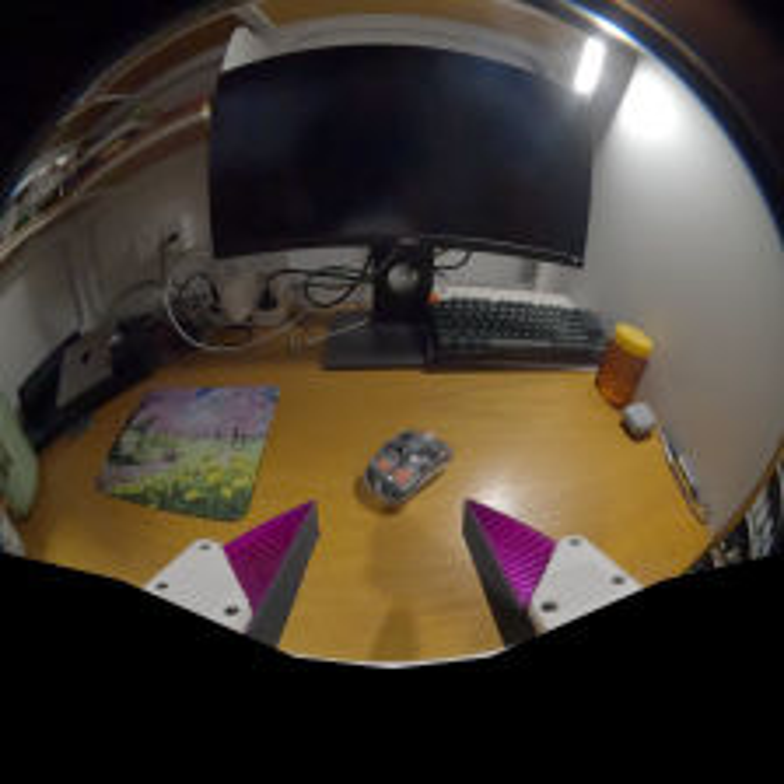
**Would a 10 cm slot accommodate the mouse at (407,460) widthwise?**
yes

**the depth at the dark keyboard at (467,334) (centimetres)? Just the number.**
44.4

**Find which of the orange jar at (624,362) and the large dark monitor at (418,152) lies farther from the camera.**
orange jar

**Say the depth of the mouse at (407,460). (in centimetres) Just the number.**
29.2

